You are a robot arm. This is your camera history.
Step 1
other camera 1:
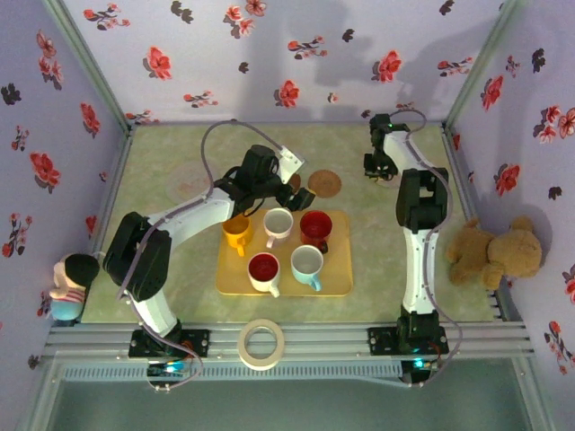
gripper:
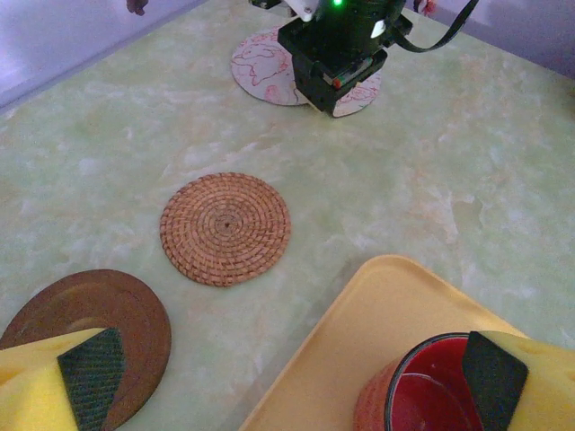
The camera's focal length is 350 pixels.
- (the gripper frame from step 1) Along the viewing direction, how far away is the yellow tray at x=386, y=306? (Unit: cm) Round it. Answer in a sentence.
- The estimated depth of the yellow tray at x=386, y=306 from the camera is 27 cm.
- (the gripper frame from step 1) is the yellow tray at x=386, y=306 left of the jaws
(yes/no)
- No
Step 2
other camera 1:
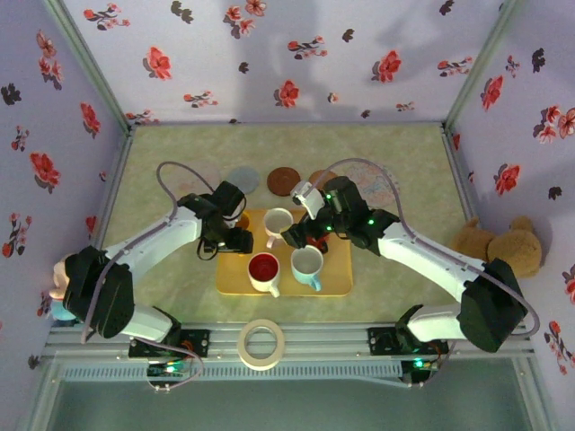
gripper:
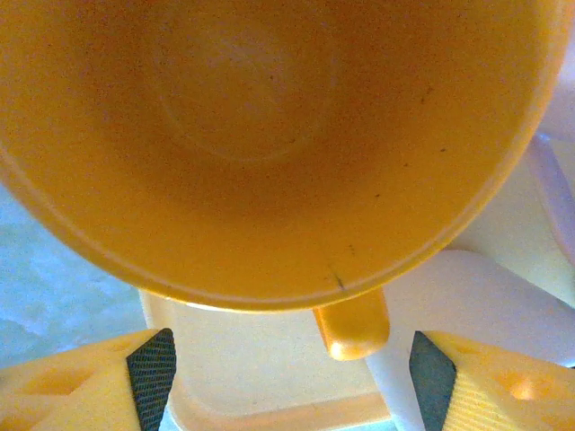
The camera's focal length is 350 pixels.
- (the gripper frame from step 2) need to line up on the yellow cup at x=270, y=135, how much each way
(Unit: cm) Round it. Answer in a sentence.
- The in-plane displacement between the gripper axis and the yellow cup at x=270, y=135 amounts to 1 cm left and 3 cm up.
